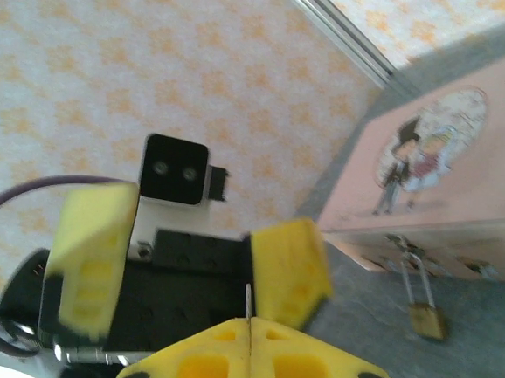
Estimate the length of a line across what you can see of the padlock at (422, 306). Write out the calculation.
Real size ≈ 7.1 cm
Edge pixels: (402, 257), (435, 338)
Size in pixels = √((435 - 402)² + (338 - 257)²) = 87 px
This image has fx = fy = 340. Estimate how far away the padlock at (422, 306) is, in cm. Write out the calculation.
Depth = focal length · real size / size in pixels = 340 · 7.1 / 87 = 27.7 cm
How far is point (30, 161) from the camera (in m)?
0.639
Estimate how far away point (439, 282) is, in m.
0.321
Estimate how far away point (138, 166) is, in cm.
68.4
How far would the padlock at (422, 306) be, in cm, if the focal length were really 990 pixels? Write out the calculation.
Depth = focal length · real size / size in pixels = 990 · 7.1 / 87 = 80.8 cm
